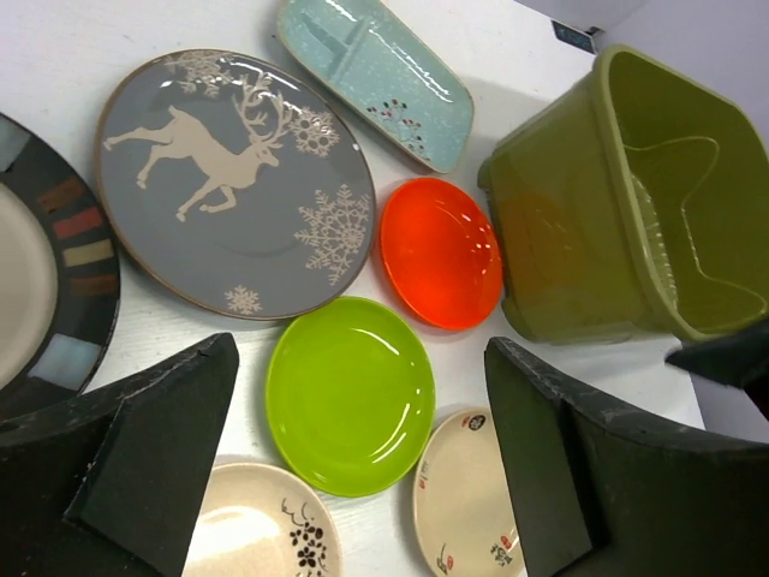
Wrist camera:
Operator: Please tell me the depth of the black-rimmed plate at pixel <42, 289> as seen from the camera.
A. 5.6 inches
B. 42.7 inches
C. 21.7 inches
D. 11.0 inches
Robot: D.
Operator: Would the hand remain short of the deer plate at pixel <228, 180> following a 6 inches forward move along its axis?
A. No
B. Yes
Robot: B.
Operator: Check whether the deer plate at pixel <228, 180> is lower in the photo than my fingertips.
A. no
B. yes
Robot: A.
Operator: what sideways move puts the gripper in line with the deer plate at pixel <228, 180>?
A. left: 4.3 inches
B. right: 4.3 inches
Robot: A.
